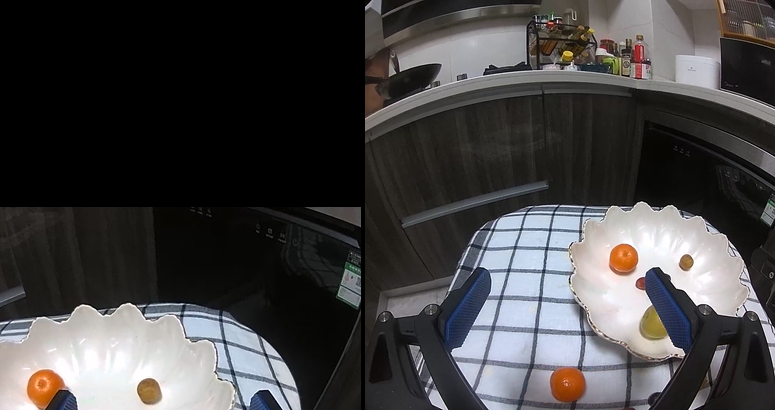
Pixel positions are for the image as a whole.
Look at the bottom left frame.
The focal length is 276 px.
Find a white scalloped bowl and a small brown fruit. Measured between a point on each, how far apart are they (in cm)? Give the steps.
White scalloped bowl: at (181, 366), depth: about 30.6 cm
Small brown fruit: at (150, 390), depth: about 29.4 cm
Gap in the image plane: about 4.2 cm
Depth gap = 30.6 - 29.4 = 1.2 cm
Total distance = sqrt(gap in the image plane^2 + depth gap^2) = sqrt(4.2^2 + 1.2^2) = 4.4 cm
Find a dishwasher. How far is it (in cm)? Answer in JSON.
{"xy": [270, 242], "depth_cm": 46.4}
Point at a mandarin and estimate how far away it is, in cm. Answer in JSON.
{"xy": [44, 387], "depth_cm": 28.2}
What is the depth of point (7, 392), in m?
0.29
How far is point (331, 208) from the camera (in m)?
0.33
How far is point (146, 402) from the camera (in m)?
0.30
